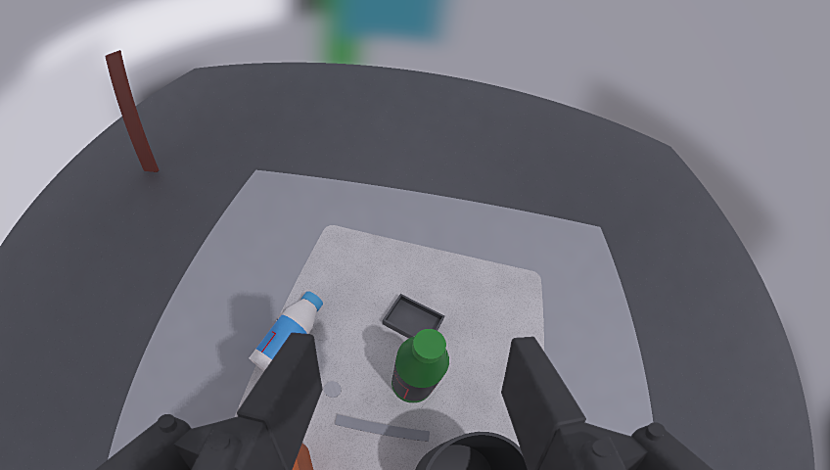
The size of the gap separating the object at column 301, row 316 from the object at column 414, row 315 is 8.7 centimeters.
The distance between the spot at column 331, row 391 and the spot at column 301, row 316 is 10.4 centimeters.
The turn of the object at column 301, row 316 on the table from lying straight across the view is 66°.
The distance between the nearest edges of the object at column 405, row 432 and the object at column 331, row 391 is 2.3 centimeters.
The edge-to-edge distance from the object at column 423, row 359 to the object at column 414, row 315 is 2.8 centimeters.
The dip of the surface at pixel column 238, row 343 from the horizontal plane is 0°.
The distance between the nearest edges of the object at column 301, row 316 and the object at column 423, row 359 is 12.3 centimeters.
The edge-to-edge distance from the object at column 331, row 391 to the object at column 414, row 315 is 10.7 centimeters.
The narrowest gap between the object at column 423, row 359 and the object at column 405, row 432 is 3.5 centimeters.
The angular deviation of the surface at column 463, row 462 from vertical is 90°.
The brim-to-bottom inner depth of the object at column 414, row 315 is 1.1 centimeters.
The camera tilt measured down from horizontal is 47°.
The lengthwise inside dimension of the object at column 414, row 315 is 6.8 centimeters.
